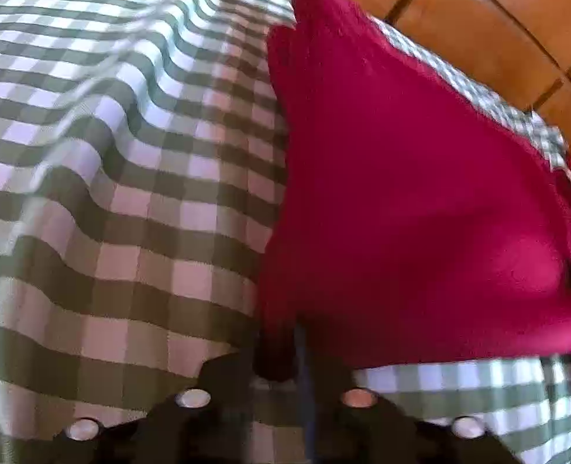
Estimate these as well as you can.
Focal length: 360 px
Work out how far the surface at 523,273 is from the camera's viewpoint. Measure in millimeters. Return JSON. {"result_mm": 168}
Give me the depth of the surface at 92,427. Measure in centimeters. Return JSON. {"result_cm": 6.1}
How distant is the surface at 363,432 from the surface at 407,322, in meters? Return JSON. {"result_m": 0.068}
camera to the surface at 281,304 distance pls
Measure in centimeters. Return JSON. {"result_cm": 12.3}
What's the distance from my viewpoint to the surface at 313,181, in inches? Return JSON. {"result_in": 5.8}
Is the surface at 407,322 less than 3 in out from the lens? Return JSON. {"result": false}
